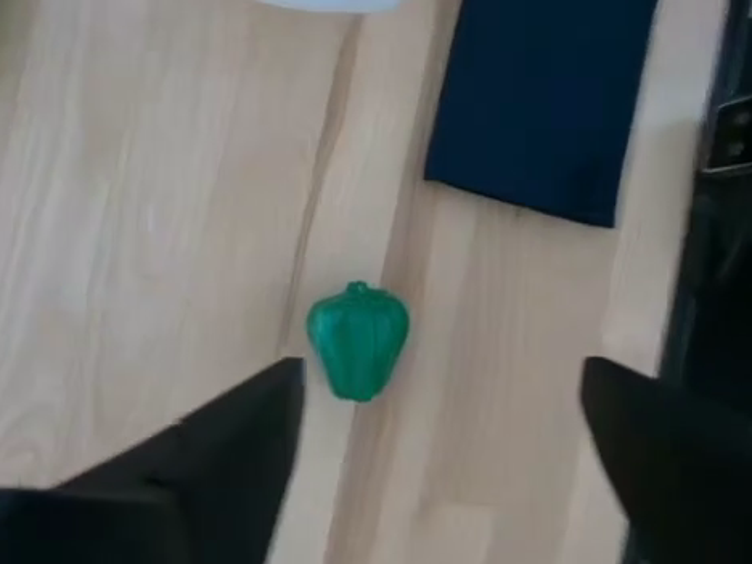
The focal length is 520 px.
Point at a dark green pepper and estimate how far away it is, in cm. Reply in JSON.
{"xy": [359, 320], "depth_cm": 26.3}
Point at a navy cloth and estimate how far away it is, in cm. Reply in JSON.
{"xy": [545, 66], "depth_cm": 29.2}
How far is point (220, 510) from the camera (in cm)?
6.9
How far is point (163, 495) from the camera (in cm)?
5.6
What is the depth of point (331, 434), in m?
0.284
